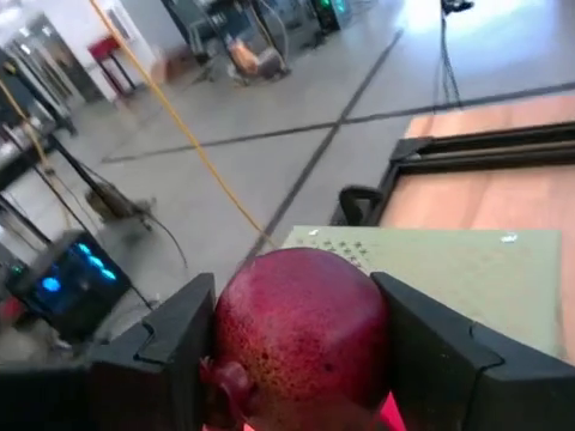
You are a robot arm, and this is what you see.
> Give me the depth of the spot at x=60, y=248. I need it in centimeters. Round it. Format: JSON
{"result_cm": 205}
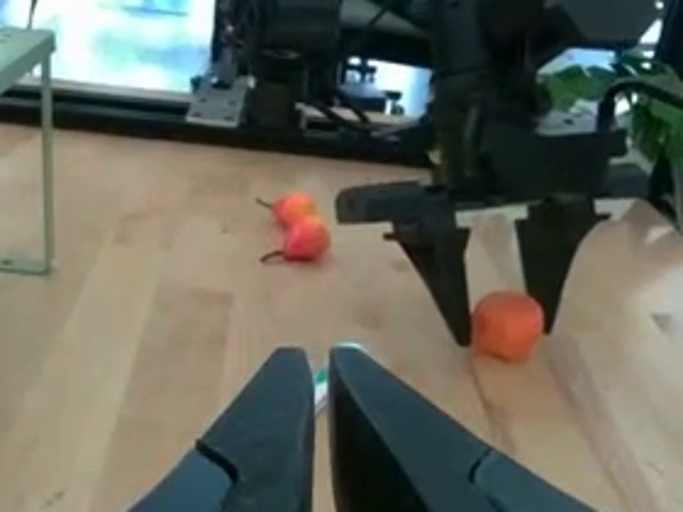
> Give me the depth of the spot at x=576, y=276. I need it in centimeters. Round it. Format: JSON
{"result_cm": 60}
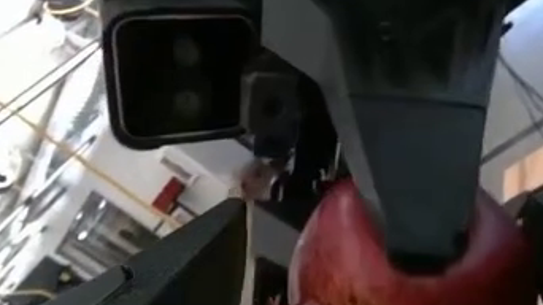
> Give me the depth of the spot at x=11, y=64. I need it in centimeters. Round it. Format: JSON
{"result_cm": 401}
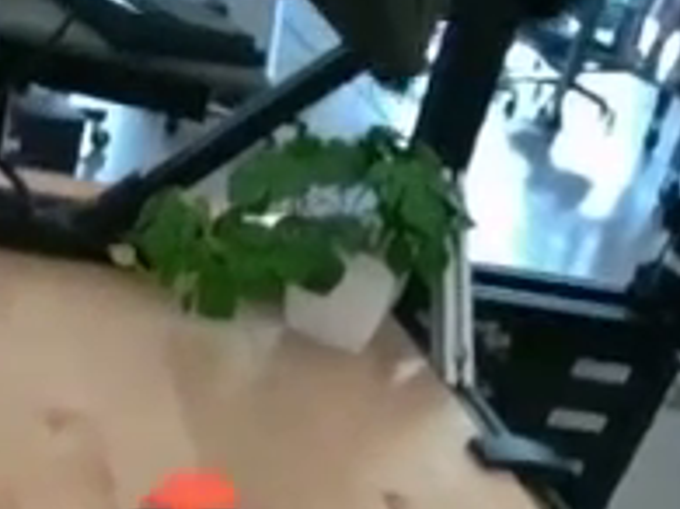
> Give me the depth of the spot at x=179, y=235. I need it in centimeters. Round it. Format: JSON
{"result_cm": 72}
